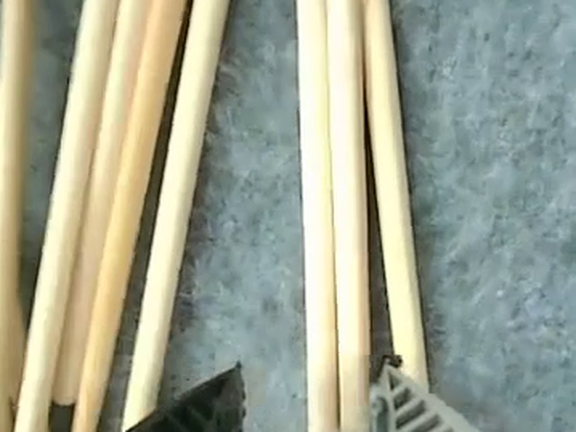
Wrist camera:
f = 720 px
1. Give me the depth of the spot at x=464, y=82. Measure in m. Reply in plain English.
From where the picture was taken, the spot at x=464, y=82 is about 0.128 metres away.
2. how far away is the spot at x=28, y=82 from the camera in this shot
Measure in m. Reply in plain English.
The camera sees the spot at x=28, y=82 at a depth of 0.134 metres.
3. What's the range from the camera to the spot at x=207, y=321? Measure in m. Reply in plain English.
In camera coordinates, the spot at x=207, y=321 has a depth of 0.139 metres.
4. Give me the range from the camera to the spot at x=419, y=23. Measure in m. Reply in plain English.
Looking through the camera, the spot at x=419, y=23 is about 0.128 metres away.
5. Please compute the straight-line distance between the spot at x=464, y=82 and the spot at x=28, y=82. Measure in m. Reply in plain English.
The direct distance between the spot at x=464, y=82 and the spot at x=28, y=82 works out to 0.078 metres.
